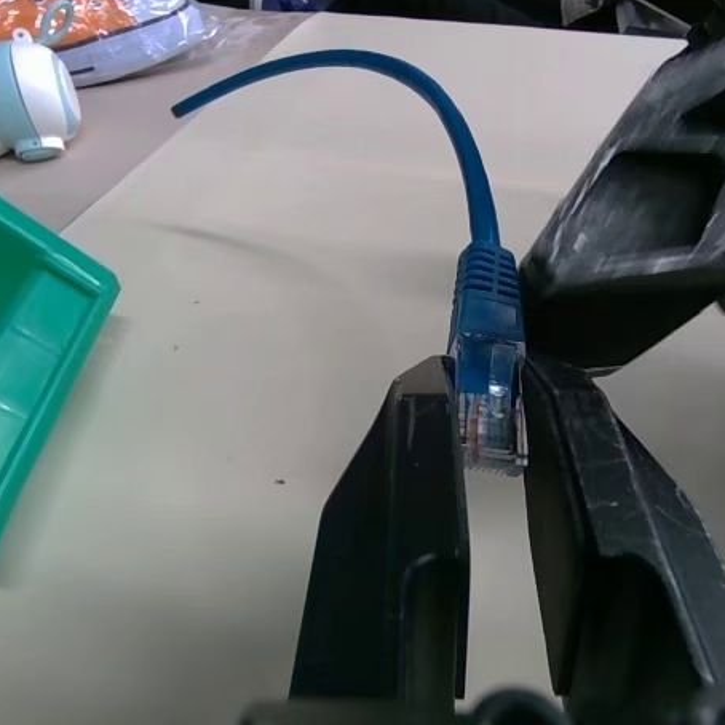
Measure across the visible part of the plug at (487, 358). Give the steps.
Actual size: about 1.0 cm
Opposite edges: (454, 359), (523, 358)
Size in pixels = sqrt((523 - 454)^2 + (359 - 358)^2) = 69 px
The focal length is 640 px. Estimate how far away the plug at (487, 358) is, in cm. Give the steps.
Distance = focal length * actual size / size in pixels = 640 * 1.0 / 69 = 9.3 cm
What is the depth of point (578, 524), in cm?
6.1
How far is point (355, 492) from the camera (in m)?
0.068
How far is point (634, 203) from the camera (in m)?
0.085
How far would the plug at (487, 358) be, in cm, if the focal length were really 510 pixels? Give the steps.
Distance = focal length * actual size / size in pixels = 510 * 1.0 / 69 = 7.4 cm
